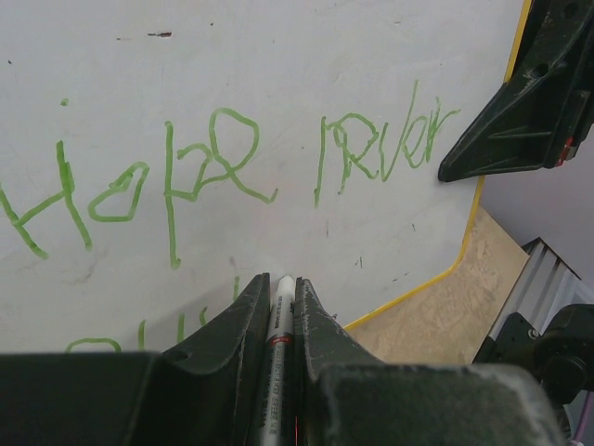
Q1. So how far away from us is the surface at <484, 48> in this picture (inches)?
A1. 7.9

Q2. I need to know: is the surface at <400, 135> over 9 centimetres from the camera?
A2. Yes.

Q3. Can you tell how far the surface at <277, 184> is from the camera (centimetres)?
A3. 16.3

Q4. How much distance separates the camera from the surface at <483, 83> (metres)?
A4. 0.211

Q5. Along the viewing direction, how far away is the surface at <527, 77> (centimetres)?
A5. 21.3

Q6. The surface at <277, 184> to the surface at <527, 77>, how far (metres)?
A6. 0.169

